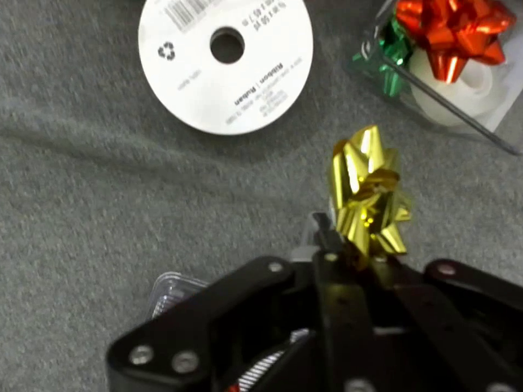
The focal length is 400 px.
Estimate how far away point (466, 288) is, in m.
0.111
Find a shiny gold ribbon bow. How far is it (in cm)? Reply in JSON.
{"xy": [370, 204], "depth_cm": 13.3}
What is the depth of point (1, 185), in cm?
24.5
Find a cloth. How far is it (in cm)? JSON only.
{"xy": [82, 197], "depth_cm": 25.4}
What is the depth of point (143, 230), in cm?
26.2
